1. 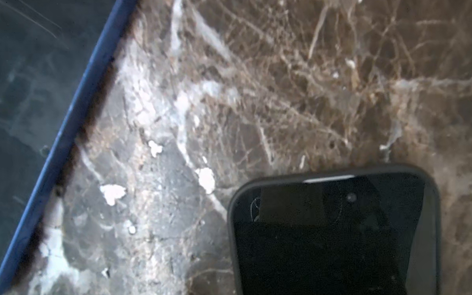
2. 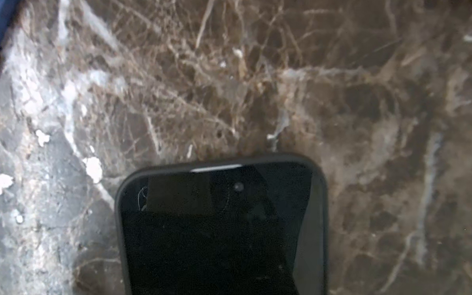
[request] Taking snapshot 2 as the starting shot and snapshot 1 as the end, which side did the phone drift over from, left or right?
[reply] Left.
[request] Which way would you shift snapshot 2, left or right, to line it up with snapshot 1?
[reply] Right.
